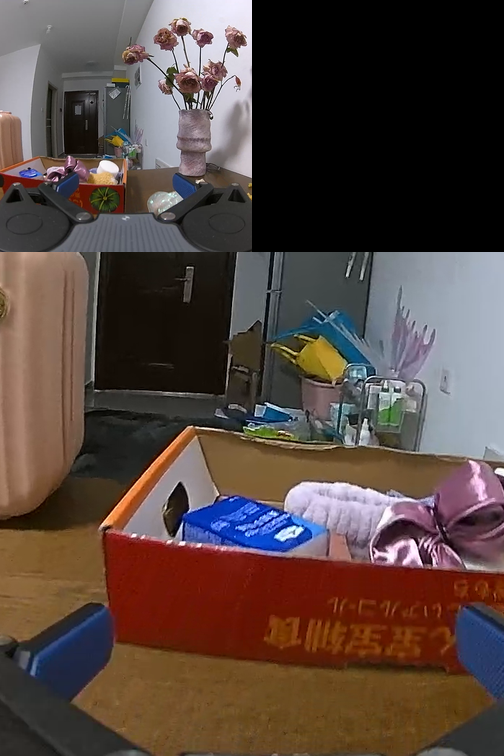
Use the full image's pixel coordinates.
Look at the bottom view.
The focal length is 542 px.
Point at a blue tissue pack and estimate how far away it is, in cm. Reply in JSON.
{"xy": [252, 527], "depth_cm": 31.0}
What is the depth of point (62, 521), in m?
0.420
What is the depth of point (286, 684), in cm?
26.7
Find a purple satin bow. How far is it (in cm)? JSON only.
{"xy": [448, 523], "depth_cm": 31.2}
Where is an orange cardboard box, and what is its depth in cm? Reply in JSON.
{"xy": [361, 606], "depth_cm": 26.6}
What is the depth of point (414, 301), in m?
2.164
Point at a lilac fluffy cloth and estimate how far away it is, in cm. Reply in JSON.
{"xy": [333, 501], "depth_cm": 37.4}
